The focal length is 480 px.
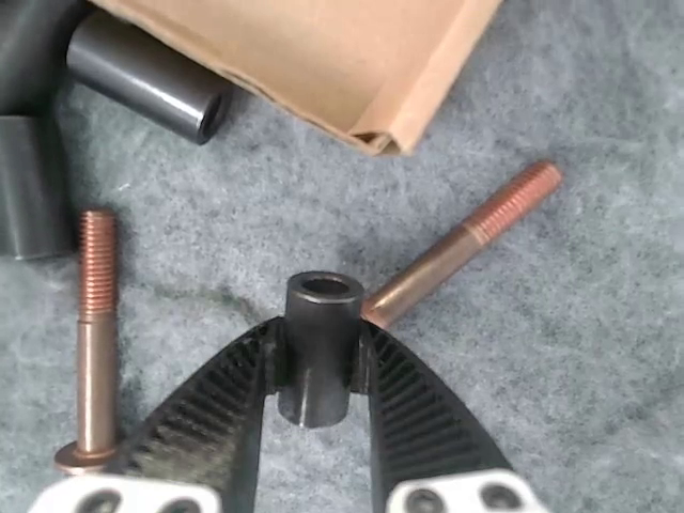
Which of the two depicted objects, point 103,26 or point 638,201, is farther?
point 638,201

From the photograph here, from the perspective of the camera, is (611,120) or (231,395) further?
(611,120)

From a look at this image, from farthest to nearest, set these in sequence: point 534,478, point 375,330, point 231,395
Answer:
point 534,478
point 375,330
point 231,395

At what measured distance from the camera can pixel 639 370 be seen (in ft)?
0.48

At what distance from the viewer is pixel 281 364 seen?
11.9 centimetres

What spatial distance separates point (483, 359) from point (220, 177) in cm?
9.4

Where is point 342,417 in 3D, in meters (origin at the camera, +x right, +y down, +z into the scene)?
(-0.003, 0.041, 0.123)

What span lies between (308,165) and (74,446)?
0.10m

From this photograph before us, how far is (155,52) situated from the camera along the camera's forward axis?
0.378 feet

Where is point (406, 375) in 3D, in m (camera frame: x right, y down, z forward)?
(0.012, 0.026, 0.106)

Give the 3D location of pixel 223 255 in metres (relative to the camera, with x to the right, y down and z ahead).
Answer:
(-0.037, 0.000, 0.138)

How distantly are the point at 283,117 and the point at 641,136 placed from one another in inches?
4.07

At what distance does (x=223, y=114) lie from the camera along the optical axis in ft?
0.43

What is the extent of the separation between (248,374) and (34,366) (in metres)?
0.07

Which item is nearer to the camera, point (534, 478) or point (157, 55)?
point (157, 55)

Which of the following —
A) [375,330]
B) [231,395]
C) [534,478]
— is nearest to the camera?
[231,395]

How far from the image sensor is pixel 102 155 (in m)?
0.13

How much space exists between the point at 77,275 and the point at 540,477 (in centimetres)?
15.0

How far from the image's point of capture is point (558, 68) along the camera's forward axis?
137mm

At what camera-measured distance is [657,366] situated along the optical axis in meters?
0.15

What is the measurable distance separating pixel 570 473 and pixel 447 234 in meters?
0.09

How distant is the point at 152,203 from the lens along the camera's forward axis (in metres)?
0.14

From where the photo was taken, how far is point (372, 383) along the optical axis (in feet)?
0.35
